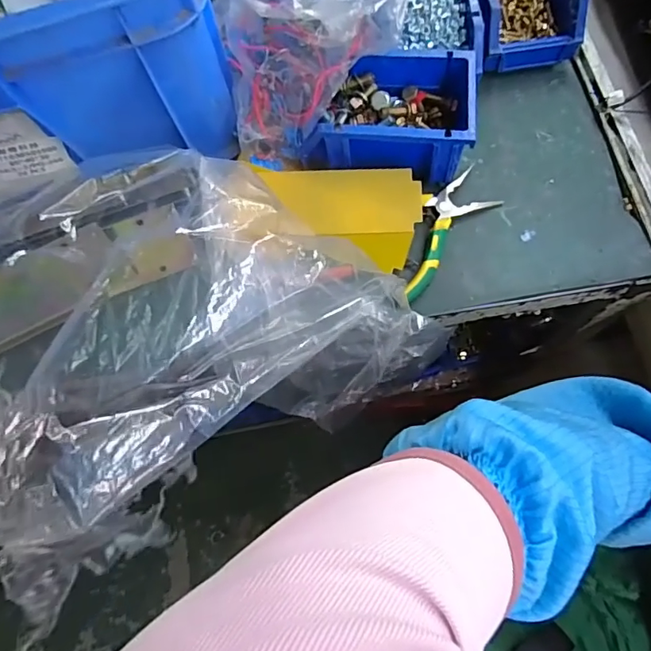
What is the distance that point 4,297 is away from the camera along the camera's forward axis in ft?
1.501

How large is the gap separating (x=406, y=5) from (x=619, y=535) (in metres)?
0.501

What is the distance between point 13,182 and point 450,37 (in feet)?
1.385

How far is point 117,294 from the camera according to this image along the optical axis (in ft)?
1.544

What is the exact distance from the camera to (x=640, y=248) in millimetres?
430

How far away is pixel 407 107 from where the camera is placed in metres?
0.454

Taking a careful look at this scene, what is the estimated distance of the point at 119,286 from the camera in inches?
18.42

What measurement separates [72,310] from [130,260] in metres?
0.069

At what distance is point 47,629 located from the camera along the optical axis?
0.819 ft

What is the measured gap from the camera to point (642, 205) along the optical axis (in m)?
0.470

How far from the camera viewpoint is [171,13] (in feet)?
1.144

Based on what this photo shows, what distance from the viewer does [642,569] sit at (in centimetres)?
52.3

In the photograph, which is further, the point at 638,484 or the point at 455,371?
the point at 455,371

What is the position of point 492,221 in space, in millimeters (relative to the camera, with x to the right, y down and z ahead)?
(161, -100, 465)

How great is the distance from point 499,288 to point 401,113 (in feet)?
0.619

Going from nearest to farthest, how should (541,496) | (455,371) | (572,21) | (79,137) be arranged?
(541,496)
(79,137)
(572,21)
(455,371)

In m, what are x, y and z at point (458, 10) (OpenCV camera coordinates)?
(0.131, -0.310, 0.463)

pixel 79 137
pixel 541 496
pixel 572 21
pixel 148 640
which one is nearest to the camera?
pixel 148 640

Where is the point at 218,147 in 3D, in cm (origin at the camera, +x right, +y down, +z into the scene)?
(-10.4, -17.5, 48.7)

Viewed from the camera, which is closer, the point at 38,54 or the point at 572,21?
the point at 38,54

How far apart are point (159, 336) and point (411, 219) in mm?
248

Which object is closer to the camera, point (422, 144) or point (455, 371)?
point (422, 144)

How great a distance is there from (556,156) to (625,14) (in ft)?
0.769
